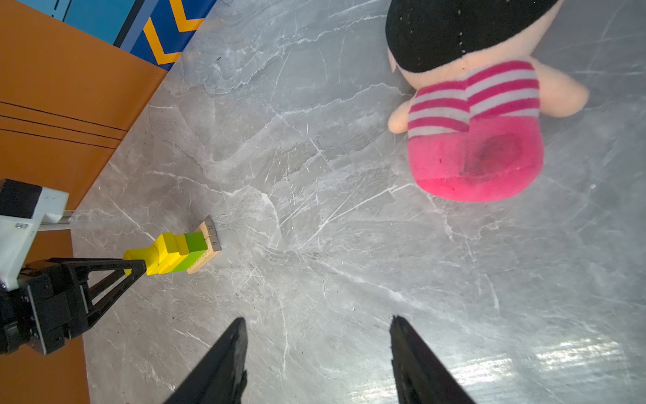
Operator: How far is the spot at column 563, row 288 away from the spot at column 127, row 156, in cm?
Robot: 73.8 cm
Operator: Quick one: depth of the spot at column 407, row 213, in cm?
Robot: 24.1 cm
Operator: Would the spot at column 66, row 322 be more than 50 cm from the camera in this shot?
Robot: nope
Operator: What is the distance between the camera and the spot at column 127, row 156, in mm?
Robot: 546 mm
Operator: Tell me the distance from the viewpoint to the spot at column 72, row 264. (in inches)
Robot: 9.4 in
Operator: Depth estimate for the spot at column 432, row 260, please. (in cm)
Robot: 23.0 cm
